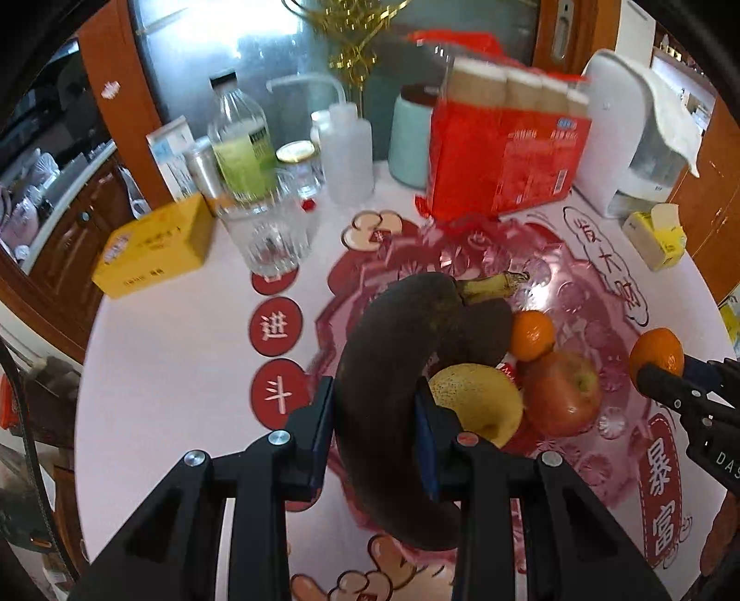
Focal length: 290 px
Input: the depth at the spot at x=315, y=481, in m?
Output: 0.070
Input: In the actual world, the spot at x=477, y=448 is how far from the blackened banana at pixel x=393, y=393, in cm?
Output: 4.0
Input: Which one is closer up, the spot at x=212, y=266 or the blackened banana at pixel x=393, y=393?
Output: blackened banana at pixel x=393, y=393
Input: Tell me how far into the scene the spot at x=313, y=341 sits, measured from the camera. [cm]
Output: 24.9
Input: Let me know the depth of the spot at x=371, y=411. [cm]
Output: 10.3
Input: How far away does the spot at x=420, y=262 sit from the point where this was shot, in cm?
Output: 22.8
